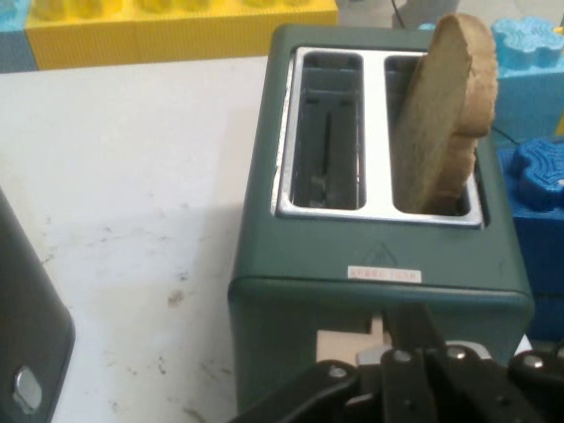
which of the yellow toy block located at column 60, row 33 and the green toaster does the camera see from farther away The yellow toy block.
